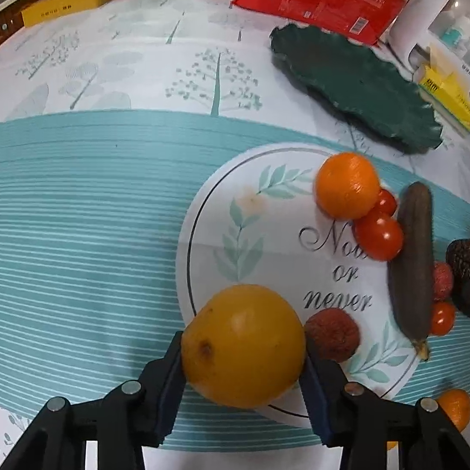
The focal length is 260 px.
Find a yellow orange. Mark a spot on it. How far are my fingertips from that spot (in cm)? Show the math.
Where the fingertips would meet: pixel (238, 340), depth ≈ 13.1 cm
Yellow orange: pixel (243, 346), depth ≈ 8.6 cm
Ahead = object depth - fingertip depth = 8.6 - 13.1 = -4.5 cm
Right of the fingertips ≈ 0.2 cm
Down from the fingertips ≈ -1.0 cm
Straight-line distance = √(ahead² + right² + down²) = √((-4.5)² + 0.2² + (-1.0)²) = 4.6 cm
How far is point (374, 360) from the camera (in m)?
0.15
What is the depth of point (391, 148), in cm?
21.6
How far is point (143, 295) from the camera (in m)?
0.14
